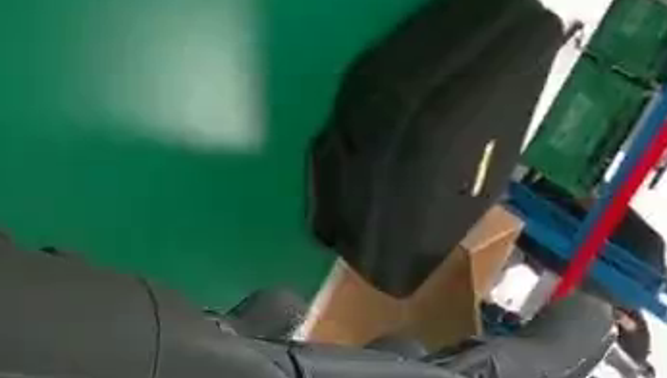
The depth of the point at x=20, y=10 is 14.4 in.
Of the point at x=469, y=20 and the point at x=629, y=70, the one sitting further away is the point at x=629, y=70.
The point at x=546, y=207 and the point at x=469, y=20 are 85.8 in apart.
